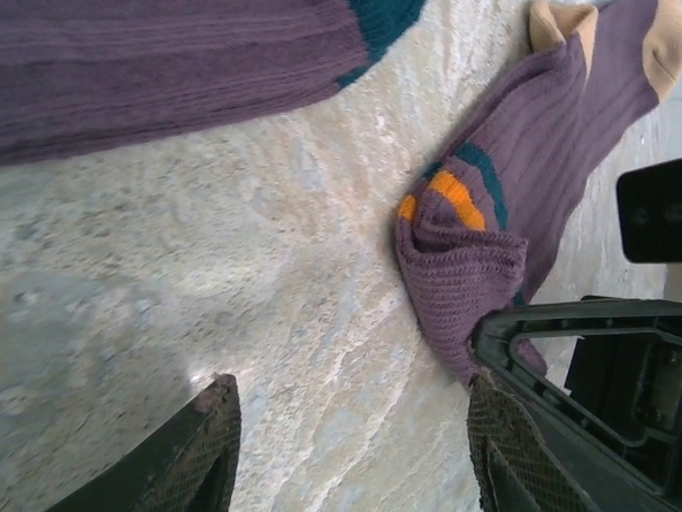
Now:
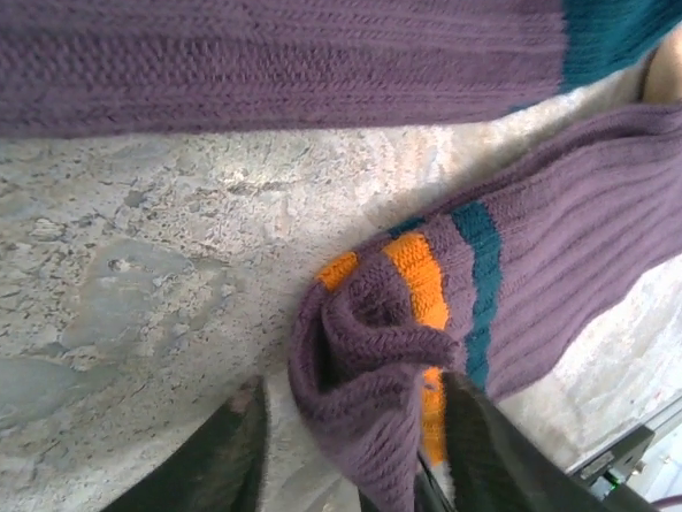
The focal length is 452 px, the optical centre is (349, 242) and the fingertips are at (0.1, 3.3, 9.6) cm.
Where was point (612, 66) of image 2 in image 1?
[401, 24]
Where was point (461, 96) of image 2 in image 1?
[287, 76]
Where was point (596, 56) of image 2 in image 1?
[383, 20]
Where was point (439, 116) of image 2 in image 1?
[279, 100]
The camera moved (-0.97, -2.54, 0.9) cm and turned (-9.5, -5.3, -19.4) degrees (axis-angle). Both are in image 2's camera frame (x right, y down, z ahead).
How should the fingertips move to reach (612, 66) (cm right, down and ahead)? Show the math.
Match in image 1: (401, 24)
Lens distortion: small
Corrected for the turn = (401, 24) rotated by (9.5, 5.3, 19.4) degrees = (543, -40)
Disparity in y = -40 - 66 = -106 px
Pixels from centre = -40 - 242 = -282 px
Depth = (focal length · move down - pixels from centre · move ahead) / disparity = (452 · (-2.54) - (-282) · 0.9) / (-106) = (-1148.08 - (-253.8)) / (-106) = -894.28 / (-106) = 8.4 cm
Right of the camera = (x - centre x) · depth / focal length = (612 - 349) · 8.4 / 452 = 4.9 cm
Down from the camera = (y - centre y) · depth / focal length = (66 - 242) · 8.4 / 452 = -3.3 cm
Offset = (right, down, depth) - fingertips = (4.9, -3.3, 8.4) - (0.1, 3.3, 9.6) = (4.8, -6.6, -1.2) cm
If I closed now, would that point be between the fingertips? no
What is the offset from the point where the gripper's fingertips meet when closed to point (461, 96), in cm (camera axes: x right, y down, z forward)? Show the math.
Match in image 1: (287, 76)
Lens distortion: small
Corrected for the turn = (287, 76) rotated by (9.5, 5.3, 19.4) degrees = (402, -19)
Disparity in y = -19 - 96 = -115 px
Pixels from centre = -19 - 242 = -261 px
Depth = (focal length · move down - pixels from centre · move ahead) / disparity = (452 · (-2.54) - (-261) · 0.9) / (-115) = (-1148.08 - (-234.9)) / (-115) = -913.18 / (-115) = 7.9 cm
Right of the camera = (x - centre x) · depth / focal length = (461 - 349) · 7.9 / 452 = 2.0 cm
Down from the camera = (y - centre y) · depth / focal length = (96 - 242) · 7.9 / 452 = -2.6 cm
Offset = (right, down, depth) - fingertips = (2.0, -2.6, 7.9) - (0.1, 3.3, 9.6) = (1.9, -5.9, -1.7) cm
If I closed now, would that point be between the fingertips? no
